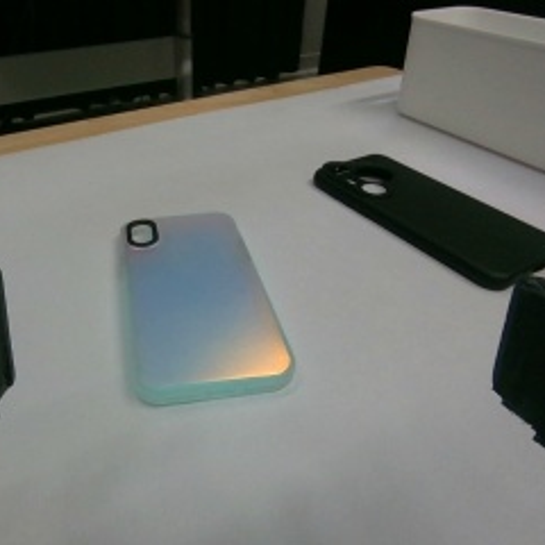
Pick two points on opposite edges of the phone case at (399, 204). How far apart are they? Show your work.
Real span ~ 15.7 cm
Endpoints: (324, 168), (535, 269)
Span in pixels = sqrt((535 - 324)**2 + (269 - 168)**2) = 234 px
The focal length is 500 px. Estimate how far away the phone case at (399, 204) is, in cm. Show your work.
Depth = focal length * real span / span in pixels = 500 * 15.7 / 234 = 33.5 cm
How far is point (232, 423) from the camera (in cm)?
20.9
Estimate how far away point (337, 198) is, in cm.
36.6
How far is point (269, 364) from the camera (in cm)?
22.6
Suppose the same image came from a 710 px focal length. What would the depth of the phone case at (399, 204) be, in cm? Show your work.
Depth = focal length * real span / span in pixels = 710 * 15.7 / 234 = 47.6 cm
